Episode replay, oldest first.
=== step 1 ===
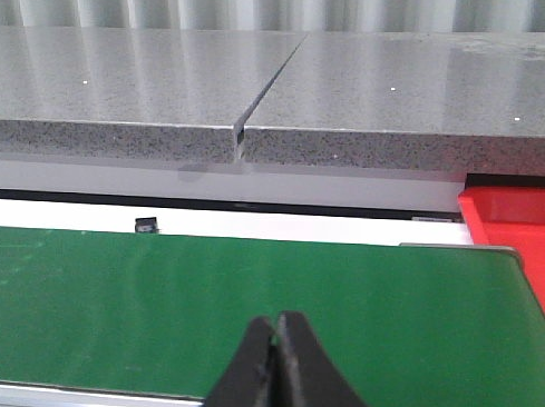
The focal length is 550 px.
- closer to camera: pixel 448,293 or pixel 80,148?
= pixel 448,293
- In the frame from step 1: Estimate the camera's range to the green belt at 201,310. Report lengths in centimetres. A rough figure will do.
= 31
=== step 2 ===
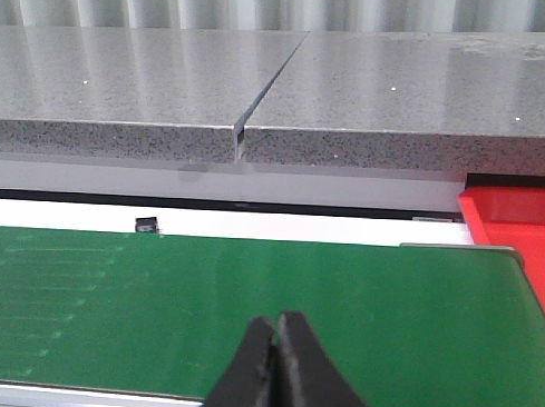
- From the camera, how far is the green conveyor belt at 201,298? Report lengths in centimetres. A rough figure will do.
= 32
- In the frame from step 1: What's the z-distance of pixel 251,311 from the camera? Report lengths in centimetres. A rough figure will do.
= 31
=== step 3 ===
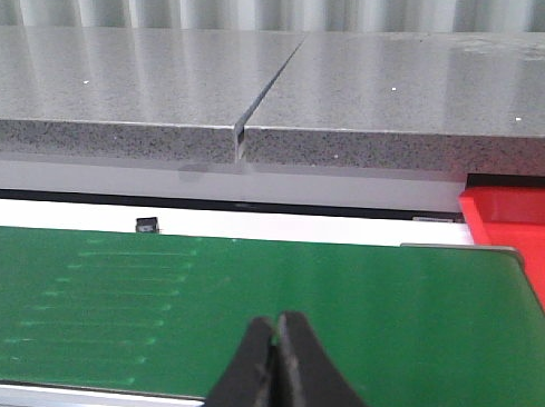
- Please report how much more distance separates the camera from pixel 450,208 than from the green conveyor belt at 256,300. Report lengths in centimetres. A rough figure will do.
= 23
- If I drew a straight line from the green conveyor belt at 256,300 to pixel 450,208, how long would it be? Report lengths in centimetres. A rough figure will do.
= 30
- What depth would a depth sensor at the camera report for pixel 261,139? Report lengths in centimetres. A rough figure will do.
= 53
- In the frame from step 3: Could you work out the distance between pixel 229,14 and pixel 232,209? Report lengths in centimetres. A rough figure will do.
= 65
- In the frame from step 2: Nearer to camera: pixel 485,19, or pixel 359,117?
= pixel 359,117
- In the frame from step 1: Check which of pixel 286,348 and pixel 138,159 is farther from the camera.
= pixel 138,159
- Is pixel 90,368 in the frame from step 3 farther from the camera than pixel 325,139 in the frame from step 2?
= No
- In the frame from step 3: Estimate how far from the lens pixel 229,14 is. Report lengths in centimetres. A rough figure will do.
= 111
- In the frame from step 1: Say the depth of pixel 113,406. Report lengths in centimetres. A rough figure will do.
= 26
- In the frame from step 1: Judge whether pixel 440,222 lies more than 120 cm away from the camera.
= No
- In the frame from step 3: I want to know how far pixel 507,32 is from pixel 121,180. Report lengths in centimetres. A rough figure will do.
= 79
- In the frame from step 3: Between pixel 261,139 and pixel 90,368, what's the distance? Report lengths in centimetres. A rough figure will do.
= 31
